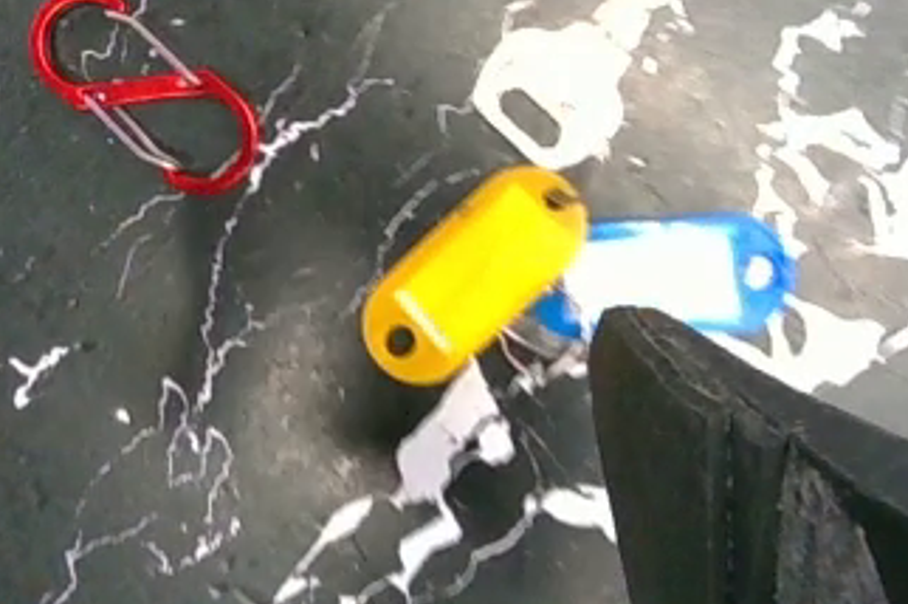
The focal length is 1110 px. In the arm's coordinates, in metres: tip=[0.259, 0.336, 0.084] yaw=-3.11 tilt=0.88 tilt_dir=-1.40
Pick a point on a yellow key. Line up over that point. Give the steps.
Yellow key: at (517, 232)
Spot straight below the gripper: (349, 283)
Error right in the image ≈ 0.031 m
Error up in the image ≈ 0.010 m
Image right, in the arm's axes = (cos(yaw), sin(yaw)) = (cos(-3.11), sin(-3.11)) = (-1.000, -0.032)
Image up, in the arm's axes = (-sin(yaw), cos(yaw)) = (0.032, -1.000)
Move = error right · image right + error up · image up = 0.031 · (-1.000, -0.032) + 0.010 · (0.032, -1.000) = (-0.031, -0.011) m
Goal = tip + move = (0.259, 0.336) + (-0.031, -0.011) = (0.228, 0.325) m
Length of the move = √((-0.031)² + (-0.011)²) = 0.033 m
Lined up before moving (within 0.02 m)? 0.033 ≥ 0.02, so no
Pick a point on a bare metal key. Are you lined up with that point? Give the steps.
Bare metal key: at (565, 69)
Spot straight below the gripper: (349, 283)
Error right in the image ≈ 0.040 m
Error up in the image ≈ 0.040 m
Image right, in the arm's axes = (cos(yaw), sin(yaw)) = (cos(-3.11), sin(-3.11)) = (-1.000, -0.032)
Image up, in the arm's axes = (-sin(yaw), cos(yaw)) = (0.032, -1.000)
Move = error right · image right + error up · image up = 0.040 · (-1.000, -0.032) + 0.040 · (0.032, -1.000) = (-0.039, -0.041) m
Goal = tip + move = (0.259, 0.336) + (-0.039, -0.041) = (0.220, 0.295) m
Length of the move = √((-0.039)² + (-0.041)²) = 0.057 m
Lined up (within 0.02 m)? 0.057 ≥ 0.02, so no
